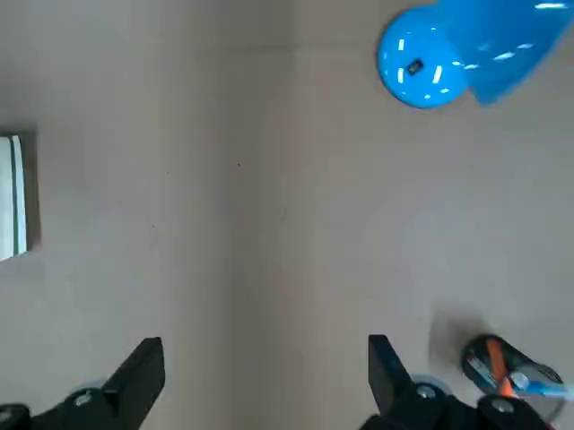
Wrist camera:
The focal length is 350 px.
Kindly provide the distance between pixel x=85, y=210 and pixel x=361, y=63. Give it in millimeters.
approx 450 mm
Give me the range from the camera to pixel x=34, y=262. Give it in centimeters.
It's 50.9 cm away.
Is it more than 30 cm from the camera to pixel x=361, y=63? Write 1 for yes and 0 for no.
1
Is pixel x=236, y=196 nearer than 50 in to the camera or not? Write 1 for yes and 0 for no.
1
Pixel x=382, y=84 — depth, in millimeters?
Somewhere near 490 mm.
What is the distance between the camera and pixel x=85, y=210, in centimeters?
50.3 cm or so.
